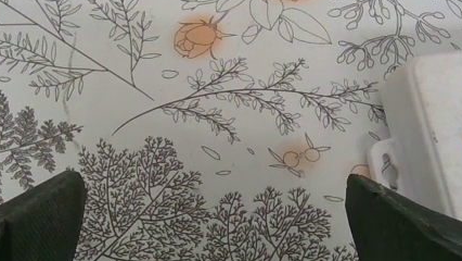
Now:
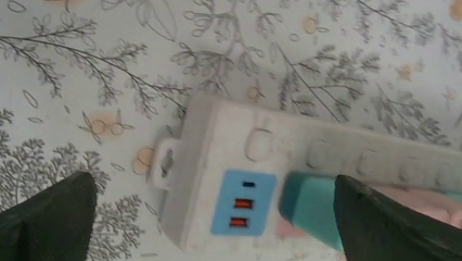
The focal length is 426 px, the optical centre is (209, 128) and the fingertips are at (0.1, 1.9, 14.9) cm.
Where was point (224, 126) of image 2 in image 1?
[433, 82]
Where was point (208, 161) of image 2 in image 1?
[436, 131]
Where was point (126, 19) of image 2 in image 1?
[272, 43]
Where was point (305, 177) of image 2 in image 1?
out of view
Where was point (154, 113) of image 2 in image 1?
[347, 123]
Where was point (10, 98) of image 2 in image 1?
[192, 158]
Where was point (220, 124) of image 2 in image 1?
[426, 82]
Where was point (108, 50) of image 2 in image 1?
[268, 78]
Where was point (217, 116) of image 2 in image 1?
[417, 74]
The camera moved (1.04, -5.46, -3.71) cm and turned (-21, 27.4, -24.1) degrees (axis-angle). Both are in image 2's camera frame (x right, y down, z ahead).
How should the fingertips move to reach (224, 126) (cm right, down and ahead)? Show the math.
In image 1: (433, 82)
Lens distortion: small
Corrected for the turn = (433, 82) rotated by (21, -27.4, 24.1) degrees = (254, -17)
Shift in y = -17 - 126 = -143 px
Pixels from centre = -17 - 128 = -145 px
Depth = (focal length × move down - pixels from centre × move ahead) / shift = (426 × (-5.46) - (-145) × (-3.71)) / (-143) = (-2325.96 - 537.95) / (-143) = -2863.91 / (-143) = 20.0 cm
Right of the camera = (x - centre x) × depth / focal length = (224 - 209) × 20.0 / 426 = 0.7 cm
Down from the camera = (y - centre y) × depth / focal length = (126 - 128) × 20.0 / 426 = -0.1 cm
From the fingertips = (right, down, depth) - fingertips = (0.7, -0.1, 20.0) - (0.1, 1.9, 14.9) = (0.6, -2.0, 5.1) cm
Between the fingers? no
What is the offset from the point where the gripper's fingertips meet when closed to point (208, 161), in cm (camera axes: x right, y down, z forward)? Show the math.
In image 1: (436, 131)
Lens distortion: small
Corrected for the turn = (436, 131) rotated by (21, -27.4, 24.1) degrees = (234, 25)
Shift in y = 25 - 161 = -136 px
Pixels from centre = 25 - 128 = -103 px
Depth = (focal length × move down - pixels from centre × move ahead) / shift = (426 × (-5.46) - (-103) × (-3.71)) / (-136) = (-2325.96 - 382.13) / (-136) = -2708.09 / (-136) = 19.9 cm
Right of the camera = (x - centre x) × depth / focal length = (208 - 209) × 19.9 / 426 = 0.0 cm
Down from the camera = (y - centre y) × depth / focal length = (161 - 128) × 19.9 / 426 = 1.5 cm
From the fingertips = (right, down, depth) - fingertips = (0.0, 1.5, 19.9) - (0.1, 1.9, 14.9) = (-0.1, -0.4, 5.0) cm
Between the fingers? no
